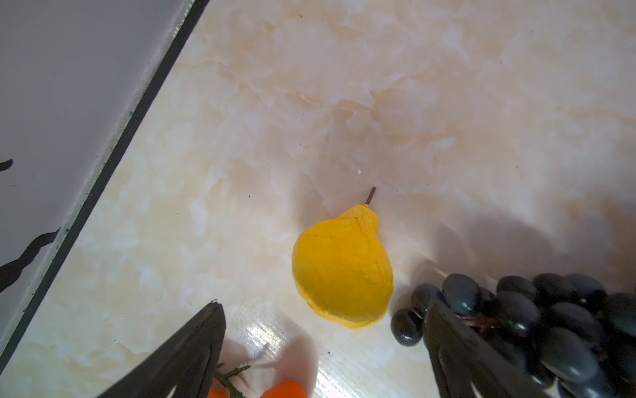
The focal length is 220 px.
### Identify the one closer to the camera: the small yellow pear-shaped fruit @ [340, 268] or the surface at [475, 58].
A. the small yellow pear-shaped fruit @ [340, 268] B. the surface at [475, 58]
A

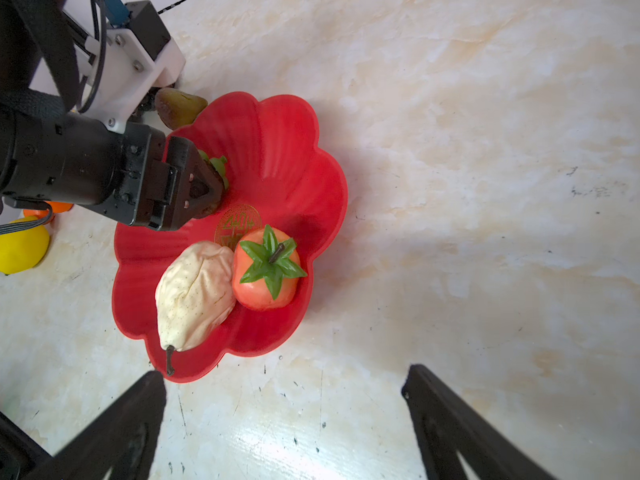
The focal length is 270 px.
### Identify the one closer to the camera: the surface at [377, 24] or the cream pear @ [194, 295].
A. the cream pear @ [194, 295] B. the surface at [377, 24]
A

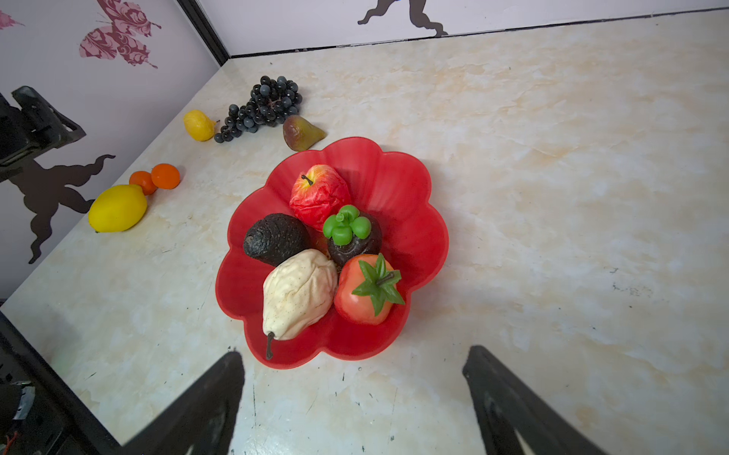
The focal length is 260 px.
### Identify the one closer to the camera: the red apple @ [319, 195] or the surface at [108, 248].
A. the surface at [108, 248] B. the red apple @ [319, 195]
B

